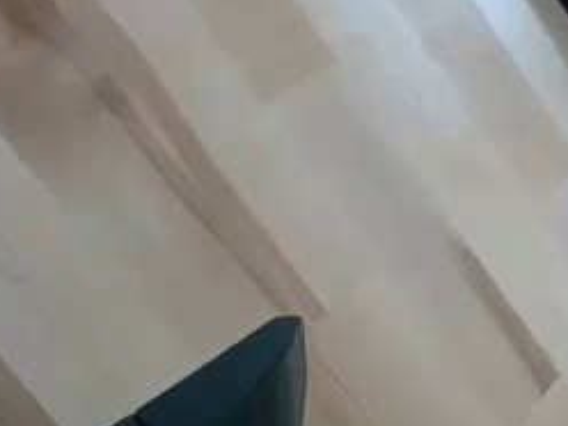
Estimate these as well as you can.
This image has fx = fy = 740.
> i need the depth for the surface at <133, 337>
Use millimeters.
~278 mm
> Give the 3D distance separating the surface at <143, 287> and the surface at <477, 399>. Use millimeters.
~150 mm
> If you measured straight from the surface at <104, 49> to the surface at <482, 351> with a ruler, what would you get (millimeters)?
~200 mm
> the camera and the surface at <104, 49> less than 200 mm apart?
No
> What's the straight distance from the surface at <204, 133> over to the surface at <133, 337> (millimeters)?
~82 mm
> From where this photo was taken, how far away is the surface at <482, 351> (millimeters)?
~325 mm
